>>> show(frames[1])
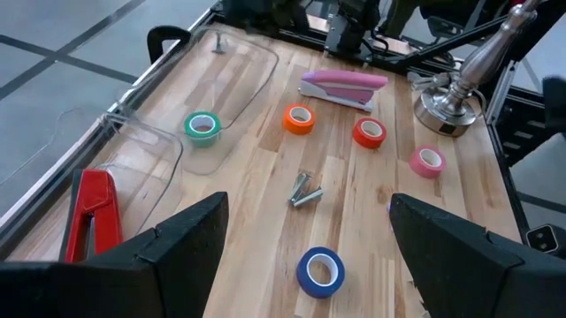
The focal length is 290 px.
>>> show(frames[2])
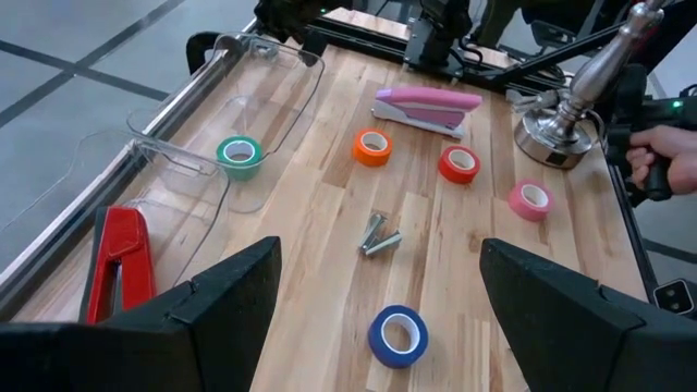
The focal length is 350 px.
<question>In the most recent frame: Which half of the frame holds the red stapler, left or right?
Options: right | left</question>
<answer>left</answer>
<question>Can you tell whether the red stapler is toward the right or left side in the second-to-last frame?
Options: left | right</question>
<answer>left</answer>
